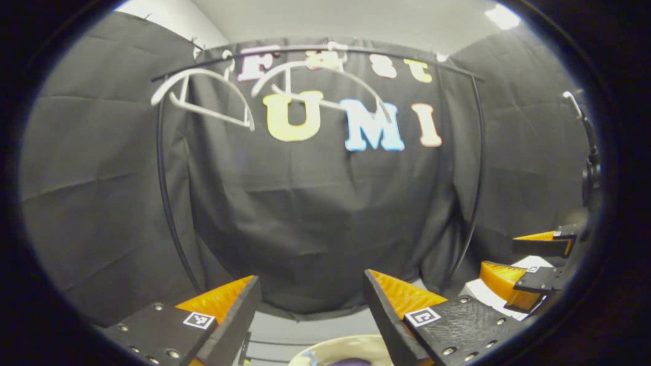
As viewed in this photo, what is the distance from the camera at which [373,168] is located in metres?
1.00

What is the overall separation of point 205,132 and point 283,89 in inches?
21.08

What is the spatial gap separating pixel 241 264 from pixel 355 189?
808mm

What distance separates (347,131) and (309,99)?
0.994ft

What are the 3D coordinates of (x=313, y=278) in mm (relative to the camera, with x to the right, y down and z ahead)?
(-56, 638, 1016)

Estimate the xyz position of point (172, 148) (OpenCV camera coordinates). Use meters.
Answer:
(-0.859, -0.219, 0.837)

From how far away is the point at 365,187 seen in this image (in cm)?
99.7

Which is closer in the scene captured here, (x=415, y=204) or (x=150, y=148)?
(x=150, y=148)

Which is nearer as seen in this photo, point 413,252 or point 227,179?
point 227,179

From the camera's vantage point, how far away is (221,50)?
951mm

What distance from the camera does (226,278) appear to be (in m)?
0.97

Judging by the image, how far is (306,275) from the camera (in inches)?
39.60

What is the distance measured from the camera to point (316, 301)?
3.513ft

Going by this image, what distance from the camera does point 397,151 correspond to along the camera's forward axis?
3.341 feet

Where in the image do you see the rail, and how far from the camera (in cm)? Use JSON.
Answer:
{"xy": [370, 51], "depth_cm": 36.2}

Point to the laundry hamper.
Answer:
(304,361)

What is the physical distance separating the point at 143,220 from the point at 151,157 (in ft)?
1.26

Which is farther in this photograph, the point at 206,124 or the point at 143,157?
the point at 206,124

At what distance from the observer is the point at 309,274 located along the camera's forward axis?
100.6cm
